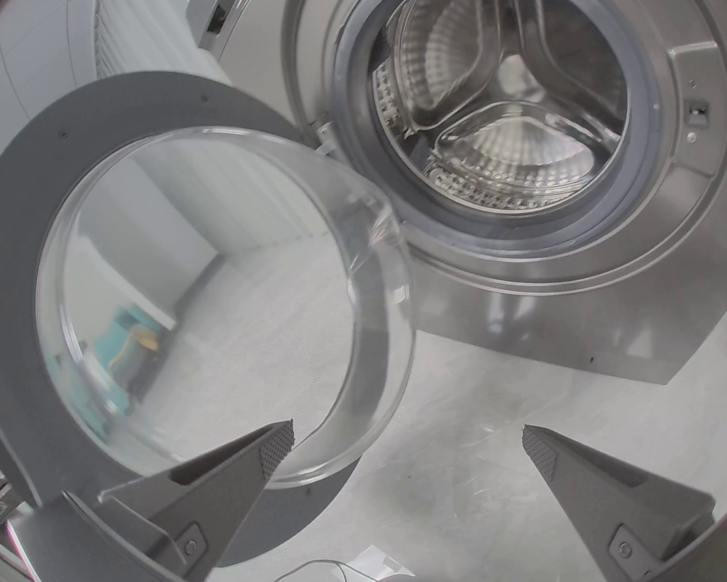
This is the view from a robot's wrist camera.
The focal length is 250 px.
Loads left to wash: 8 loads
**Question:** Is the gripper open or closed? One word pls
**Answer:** Open

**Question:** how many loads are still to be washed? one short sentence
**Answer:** There are 8 loads left to wash.

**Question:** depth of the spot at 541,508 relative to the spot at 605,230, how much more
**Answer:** ~8.7 centimeters

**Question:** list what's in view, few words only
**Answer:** Washing machine, round glass door, metal drum, gripper fingers, pale floor

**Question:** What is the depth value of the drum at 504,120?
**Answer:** ~37.3 centimeters

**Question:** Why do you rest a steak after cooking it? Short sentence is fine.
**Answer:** Resting helps the meat hold on to its juices when it's cut.

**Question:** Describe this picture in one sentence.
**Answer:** A gripper is in front of a silver-grey front-loading washing machine with its round door swung open and its metal drum showing.

